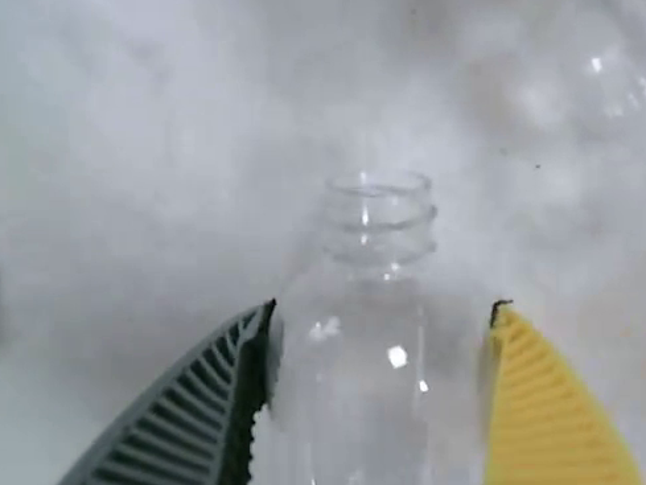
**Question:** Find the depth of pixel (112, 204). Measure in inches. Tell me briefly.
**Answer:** Roughly 5.2 inches.

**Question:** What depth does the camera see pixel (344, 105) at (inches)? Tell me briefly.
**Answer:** Looks like 4.8 inches.

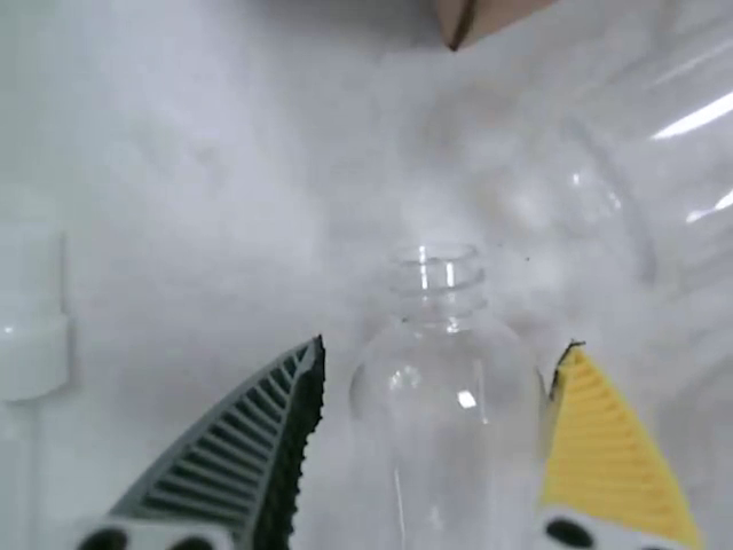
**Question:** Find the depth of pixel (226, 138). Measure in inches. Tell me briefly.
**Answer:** Roughly 4.9 inches.

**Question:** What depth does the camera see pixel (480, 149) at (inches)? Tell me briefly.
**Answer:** Looks like 4.8 inches.

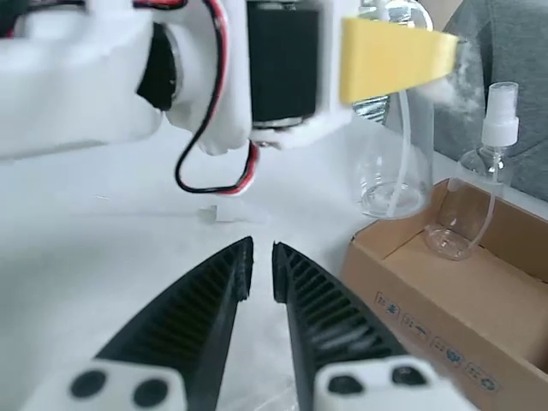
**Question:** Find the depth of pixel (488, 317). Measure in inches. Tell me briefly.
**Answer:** Roughly 11.8 inches.

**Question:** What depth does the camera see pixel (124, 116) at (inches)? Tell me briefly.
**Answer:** Looks like 4.3 inches.

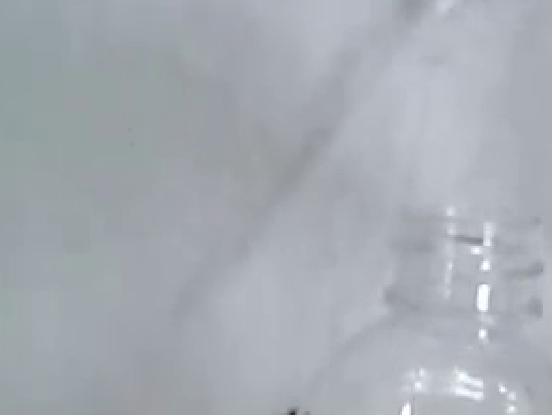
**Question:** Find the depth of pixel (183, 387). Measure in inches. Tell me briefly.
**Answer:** Roughly 8.2 inches.

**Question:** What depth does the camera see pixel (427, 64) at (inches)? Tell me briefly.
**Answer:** Looks like 7.7 inches.

